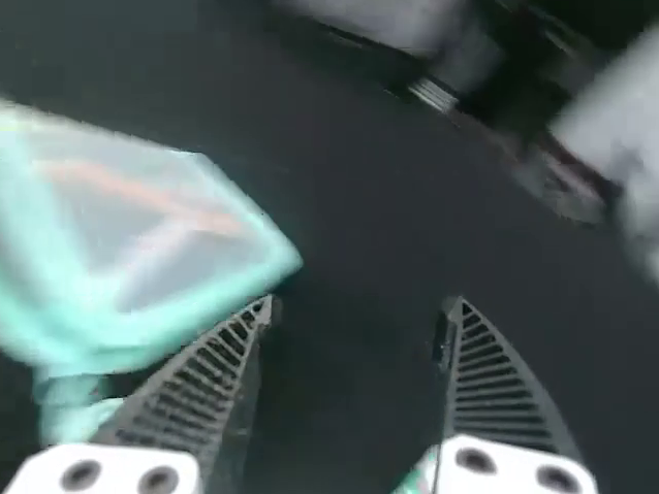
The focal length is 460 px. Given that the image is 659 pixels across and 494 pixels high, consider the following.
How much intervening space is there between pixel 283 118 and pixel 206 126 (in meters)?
0.06

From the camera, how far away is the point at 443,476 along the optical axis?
0.07 metres

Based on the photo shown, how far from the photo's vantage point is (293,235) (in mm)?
334

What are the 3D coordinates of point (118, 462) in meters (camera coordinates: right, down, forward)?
(-0.033, 0.034, 0.074)

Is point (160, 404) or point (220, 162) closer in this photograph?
point (160, 404)

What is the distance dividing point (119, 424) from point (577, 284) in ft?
1.23

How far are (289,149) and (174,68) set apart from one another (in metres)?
0.12

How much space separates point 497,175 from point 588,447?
0.23 m

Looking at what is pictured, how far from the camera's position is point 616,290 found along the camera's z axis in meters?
0.38

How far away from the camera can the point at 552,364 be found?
0.33 meters

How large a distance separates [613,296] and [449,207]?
0.494 ft

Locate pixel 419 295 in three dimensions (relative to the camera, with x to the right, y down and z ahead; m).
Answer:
(0.065, 0.035, 0.335)

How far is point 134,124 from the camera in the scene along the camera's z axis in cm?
34.5

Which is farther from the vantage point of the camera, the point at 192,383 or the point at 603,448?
the point at 603,448

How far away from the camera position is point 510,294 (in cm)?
35.5

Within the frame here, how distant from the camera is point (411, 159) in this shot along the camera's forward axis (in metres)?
0.40

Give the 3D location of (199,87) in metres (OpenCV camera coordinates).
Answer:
(-0.104, -0.129, 0.379)

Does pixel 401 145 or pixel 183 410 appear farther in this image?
pixel 401 145

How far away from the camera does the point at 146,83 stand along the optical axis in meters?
0.37

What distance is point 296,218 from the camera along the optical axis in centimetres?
34.2

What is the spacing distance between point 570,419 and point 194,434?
308mm
